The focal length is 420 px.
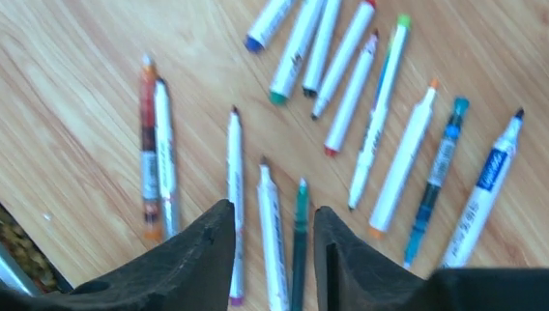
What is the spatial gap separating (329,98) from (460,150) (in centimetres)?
9.7

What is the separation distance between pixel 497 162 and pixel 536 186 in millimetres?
41

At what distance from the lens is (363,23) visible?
0.267 m

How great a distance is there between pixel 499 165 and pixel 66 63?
29.3 centimetres

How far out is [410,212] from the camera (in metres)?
0.280

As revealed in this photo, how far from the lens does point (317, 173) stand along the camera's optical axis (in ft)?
0.919

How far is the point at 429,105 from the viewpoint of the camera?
0.888 feet

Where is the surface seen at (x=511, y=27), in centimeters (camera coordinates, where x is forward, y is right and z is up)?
(27.2, 15.9, 8.6)

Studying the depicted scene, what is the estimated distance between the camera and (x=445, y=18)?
273 mm

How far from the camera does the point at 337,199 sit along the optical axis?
281mm

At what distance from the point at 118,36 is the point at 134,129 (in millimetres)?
63

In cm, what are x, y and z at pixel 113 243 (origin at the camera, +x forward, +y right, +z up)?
(28.7, -11.0, -6.1)

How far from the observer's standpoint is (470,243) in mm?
266

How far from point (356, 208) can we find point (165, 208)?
12.8cm

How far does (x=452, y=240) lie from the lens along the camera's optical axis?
273 mm

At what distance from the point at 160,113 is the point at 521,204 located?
25.2cm

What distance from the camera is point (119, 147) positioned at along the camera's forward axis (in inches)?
11.14

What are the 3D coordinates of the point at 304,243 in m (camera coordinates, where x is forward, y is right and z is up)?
(0.277, 0.021, -0.059)
